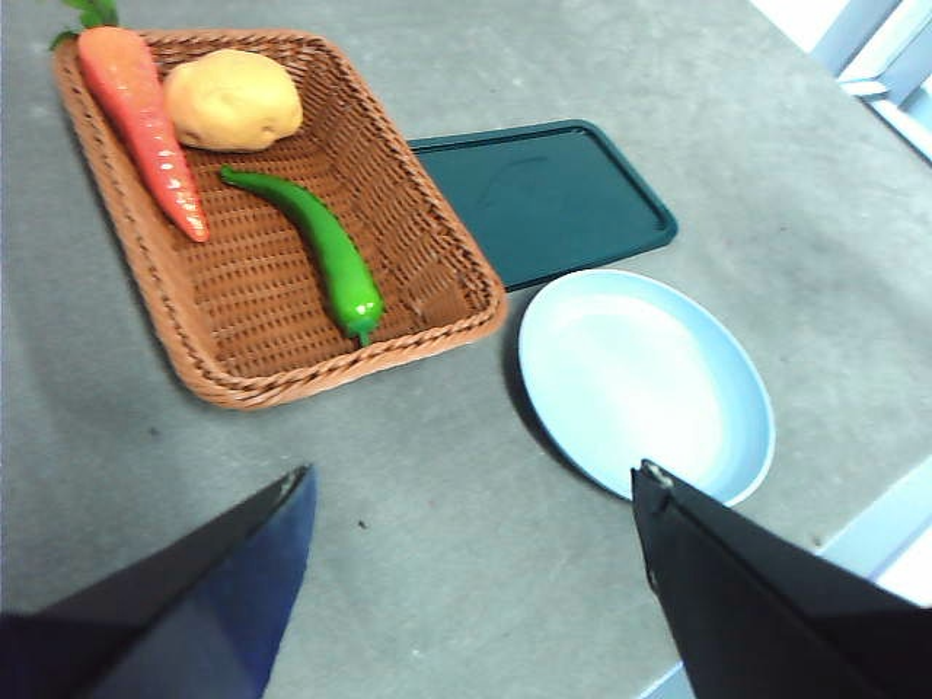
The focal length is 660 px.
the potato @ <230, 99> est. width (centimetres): 9
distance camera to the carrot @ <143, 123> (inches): 16
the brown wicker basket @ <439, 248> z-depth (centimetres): 44
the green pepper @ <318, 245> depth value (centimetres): 42
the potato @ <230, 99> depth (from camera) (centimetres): 43
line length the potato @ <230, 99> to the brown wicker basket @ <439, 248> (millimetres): 164
